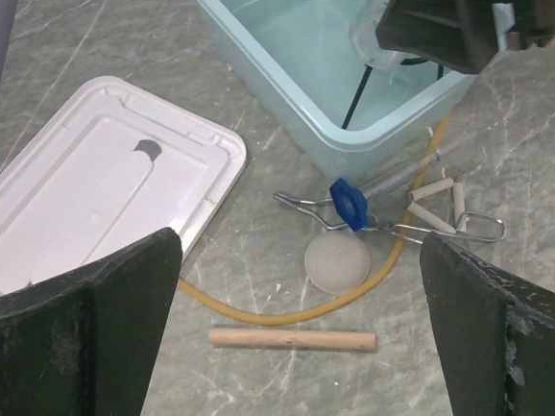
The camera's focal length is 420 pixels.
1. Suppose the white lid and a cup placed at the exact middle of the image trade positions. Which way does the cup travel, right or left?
left
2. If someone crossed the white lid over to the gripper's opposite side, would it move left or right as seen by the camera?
right
